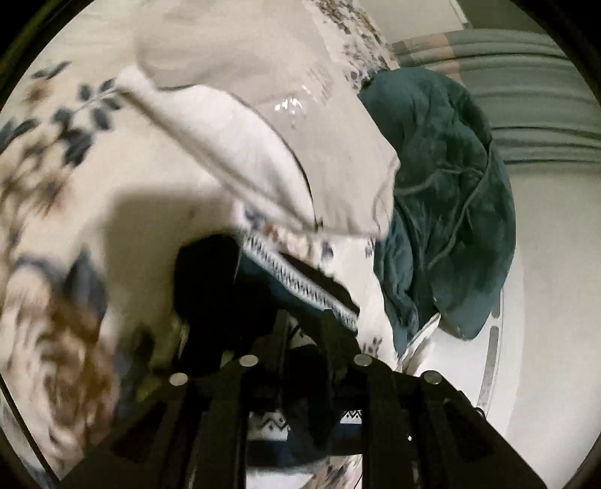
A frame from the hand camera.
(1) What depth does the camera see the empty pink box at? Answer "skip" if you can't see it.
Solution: skip
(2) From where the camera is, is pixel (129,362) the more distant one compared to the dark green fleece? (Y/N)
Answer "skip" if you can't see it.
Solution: N.
